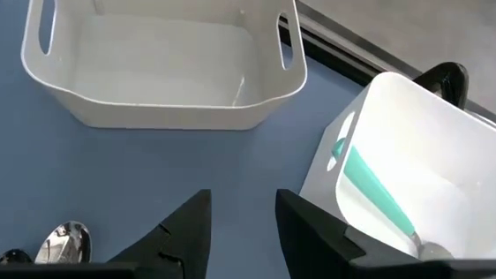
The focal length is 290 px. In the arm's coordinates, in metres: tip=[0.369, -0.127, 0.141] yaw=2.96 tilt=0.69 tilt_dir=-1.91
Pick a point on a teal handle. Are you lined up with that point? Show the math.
Teal handle: at (359, 173)
Going straight down, the gripper lands at: (215, 231)
Offset right in the picture ≈ 0.117 m
Offset up in the picture ≈ 0.046 m
Picture right, in the arm's axes = (cos(yaw), sin(yaw)) = (cos(2.96), sin(2.96)) = (-0.984, 0.181)
Picture up, in the arm's axes = (-sin(yaw), cos(yaw)) = (-0.181, -0.984)
Move = offset right × picture right + offset up × picture up = 0.117 × (-0.984, 0.181) + 0.046 × (-0.181, -0.984) = (-0.123, -0.024) m
Target = tip + move = (0.369, -0.127) + (-0.123, -0.024) = (0.246, -0.151) m
Distance to move = √((-0.123)² + (-0.024)²) = 0.125 m
Lined up (within 0.02 m)? 0.125 ≥ 0.02, so no
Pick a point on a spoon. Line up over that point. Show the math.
Spoon: at (67, 245)
Going straight down, the gripper lands at: (215, 231)
Offset right in the picture ≈ -0.109 m
Offset up in the picture ≈ -0.014 m
Picture right, in the arm's axes = (cos(yaw), sin(yaw)) = (cos(2.96), sin(2.96)) = (-0.984, 0.181)
Picture up, in the arm's axes = (-sin(yaw), cos(yaw)) = (-0.181, -0.984)
Move = offset right × picture right + offset up × picture up = -0.109 × (-0.984, 0.181) + (-0.014) × (-0.181, -0.984) = (0.110, -0.006) m
Target = tip + move = (0.369, -0.127) + (0.110, -0.006) = (0.479, -0.133) m
Distance to move = √(0.110² + (-0.006)²) = 0.110 m
Lined up already (within 0.02 m)? 0.110 ≥ 0.02, so no
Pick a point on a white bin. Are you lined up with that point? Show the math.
White bin: at (155, 63)
Going straight down, the gripper lands at: (215, 231)
Offset right in the picture ≈ -0.063 m
Offset up in the picture ≈ 0.159 m
Picture right, in the arm's axes = (cos(yaw), sin(yaw)) = (cos(2.96), sin(2.96)) = (-0.984, 0.181)
Picture up, in the arm's axes = (-sin(yaw), cos(yaw)) = (-0.181, -0.984)
Move = offset right × picture right + offset up × picture up = -0.063 × (-0.984, 0.181) + 0.159 × (-0.181, -0.984) = (0.033, -0.168) m
Target = tip + move = (0.369, -0.127) + (0.033, -0.168) = (0.402, -0.295) m
Distance to move = √(0.033² + (-0.168)²) = 0.171 m
Lined up (within 0.02 m)? 0.171 ≥ 0.02, so no
